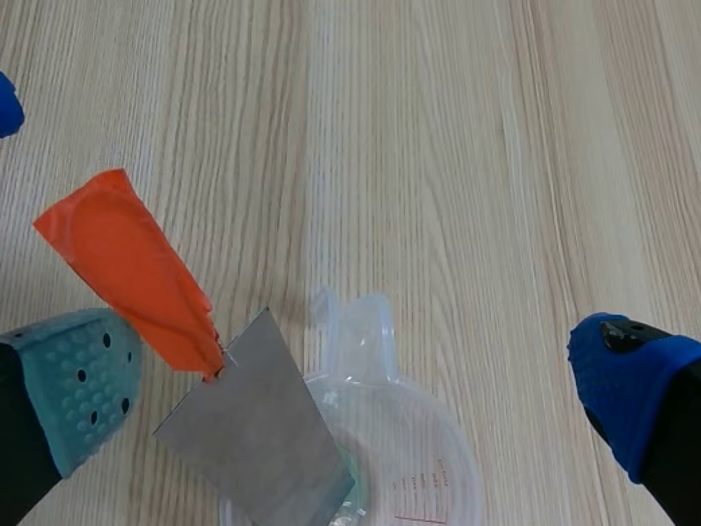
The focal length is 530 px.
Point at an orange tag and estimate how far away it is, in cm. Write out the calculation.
Pixel: (136, 276)
Edge pixels: (110, 306), (180, 258)
Span in the image = sqrt((180 - 110)^2 + (306 - 258)^2) = 85 px
Actual span: about 1.5 cm
Depth = focal length * actual span / span in the image = 530 * 1.5 / 85 = 9.4 cm
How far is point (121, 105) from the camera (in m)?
0.285
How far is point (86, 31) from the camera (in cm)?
29.1
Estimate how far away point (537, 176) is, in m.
0.372
